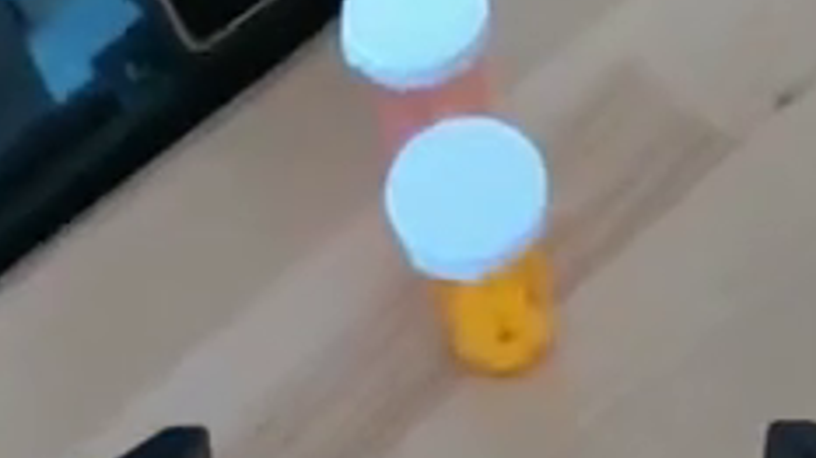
the white cap at (464, 190) width, estimated - 27 millimetres
the white cap at (464, 190) depth (from camera) - 186 millimetres
